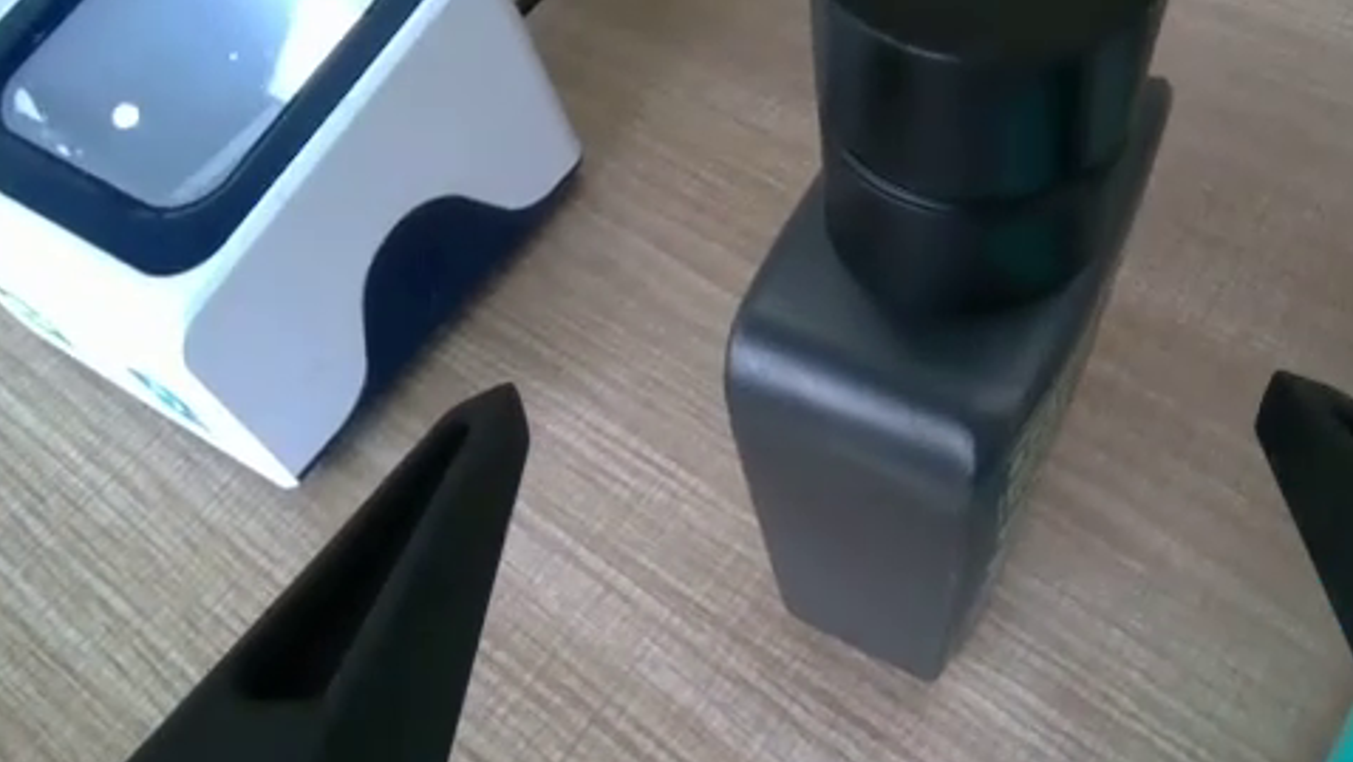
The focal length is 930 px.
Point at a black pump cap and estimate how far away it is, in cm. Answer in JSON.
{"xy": [977, 43], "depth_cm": 7.5}
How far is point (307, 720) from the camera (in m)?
0.073
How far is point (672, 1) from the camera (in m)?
0.280
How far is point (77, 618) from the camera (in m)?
0.205
